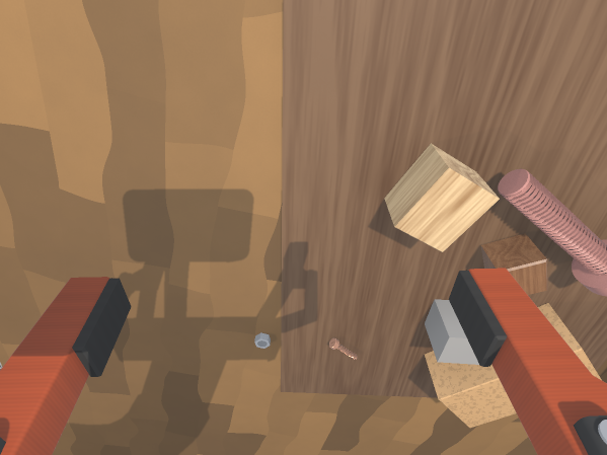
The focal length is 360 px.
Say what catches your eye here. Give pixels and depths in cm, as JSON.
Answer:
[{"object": "bolt", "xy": [576, 238], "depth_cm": 23.1}, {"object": "nut", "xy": [262, 340], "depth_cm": 34.1}, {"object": "block", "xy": [439, 199], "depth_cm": 20.6}]

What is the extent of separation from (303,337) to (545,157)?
23.8cm

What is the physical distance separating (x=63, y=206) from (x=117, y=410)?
11.32 inches

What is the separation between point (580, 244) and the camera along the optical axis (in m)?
0.234

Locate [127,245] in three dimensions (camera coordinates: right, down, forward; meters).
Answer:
(-0.137, 0.014, 0.275)

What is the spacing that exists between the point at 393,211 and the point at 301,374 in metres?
0.223

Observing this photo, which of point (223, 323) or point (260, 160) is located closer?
point (260, 160)

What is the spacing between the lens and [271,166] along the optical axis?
0.235m

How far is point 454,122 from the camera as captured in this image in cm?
21.5

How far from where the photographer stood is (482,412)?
0.322m

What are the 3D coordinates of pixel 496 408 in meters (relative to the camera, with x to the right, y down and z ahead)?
(0.167, 0.156, 0.318)

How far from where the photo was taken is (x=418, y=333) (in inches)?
13.03

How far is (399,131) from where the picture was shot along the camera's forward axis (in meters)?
0.218

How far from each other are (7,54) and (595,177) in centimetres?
36.5

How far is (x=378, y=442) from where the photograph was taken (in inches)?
18.01

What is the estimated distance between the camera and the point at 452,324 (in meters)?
0.284
